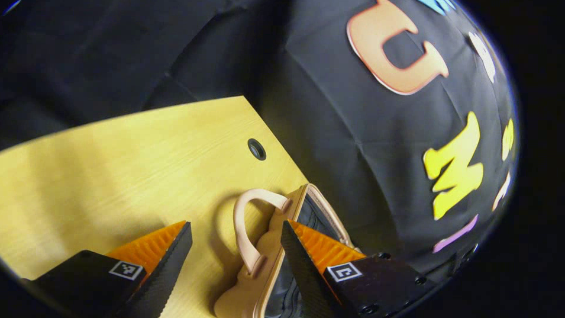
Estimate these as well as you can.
* **the surface at (312,19) depth estimate:** 13.3 inches.
* **the surface at (113,93) z-depth:** 12.7 inches.
* **more remote of the surface at (142,51) and the surface at (160,101):** The surface at (160,101).
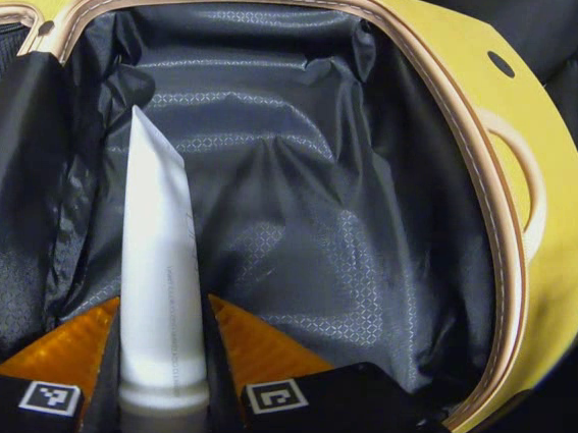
* **the white squeeze tube at (156,273) depth estimate:** 4.6 inches.
* **the surface at (11,280) z-depth:** 3.5 inches.
* **more remote of the surface at (217,158) and the surface at (349,379):** The surface at (217,158).
